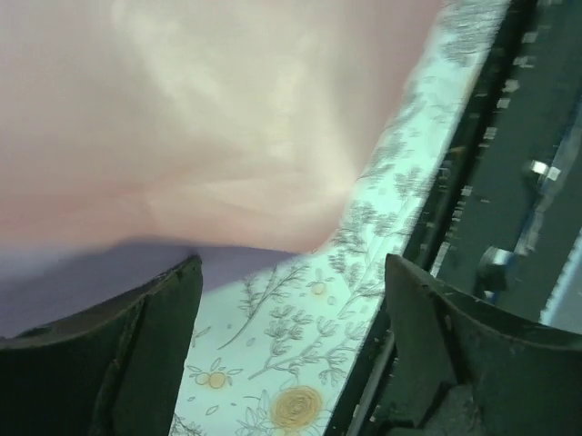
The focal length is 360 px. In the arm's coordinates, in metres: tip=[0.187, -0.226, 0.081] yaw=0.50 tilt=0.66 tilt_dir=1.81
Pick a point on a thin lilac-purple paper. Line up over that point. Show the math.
Thin lilac-purple paper: at (59, 285)
Going straight down, the gripper lands at: (269, 222)
Error right in the picture ≈ -0.123 m
Error up in the picture ≈ -0.031 m
Picture right, in the arm's axes = (cos(yaw), sin(yaw)) = (cos(0.50), sin(0.50)) = (0.878, 0.479)
Picture up, in the arm's axes = (-sin(yaw), cos(yaw)) = (-0.479, 0.878)
Move = error right × picture right + error up × picture up = -0.123 × (0.878, 0.479) + (-0.031) × (-0.479, 0.878) = (-0.093, -0.086) m
Target = tip + move = (0.187, -0.226) + (-0.093, -0.086) = (0.094, -0.312) m
Length of the move = √((-0.093)² + (-0.086)²) = 0.127 m
Lined up already (within 0.02 m)? 0.127 ≥ 0.02, so no
